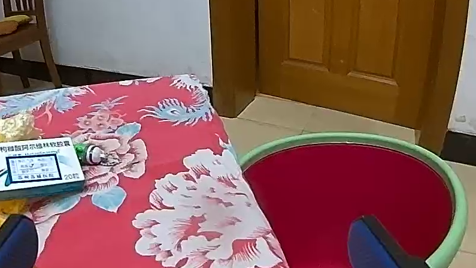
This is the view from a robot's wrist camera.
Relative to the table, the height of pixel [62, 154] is 3.3 cm.
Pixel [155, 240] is 0.0 cm above the table.
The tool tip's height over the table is 11.4 cm.
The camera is 20.4 cm above the table.
